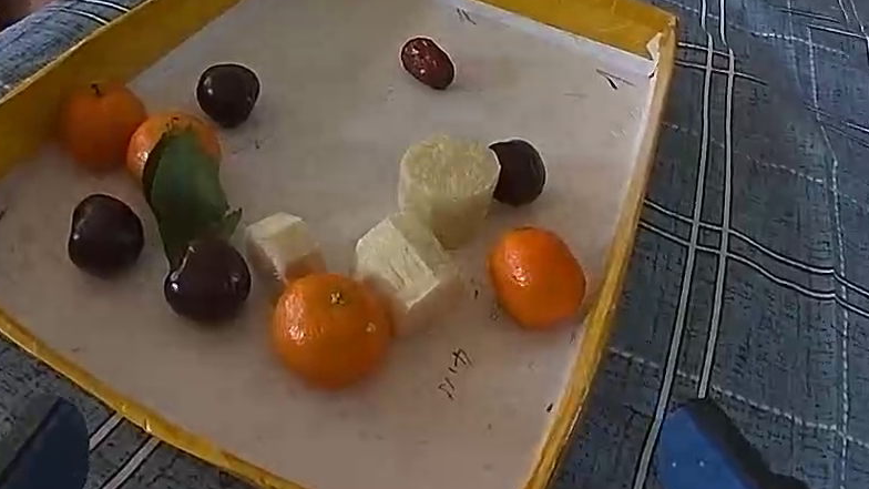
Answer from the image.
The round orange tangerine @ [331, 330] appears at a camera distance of 19.7 cm.
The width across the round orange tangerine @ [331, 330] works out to 3.8 cm.
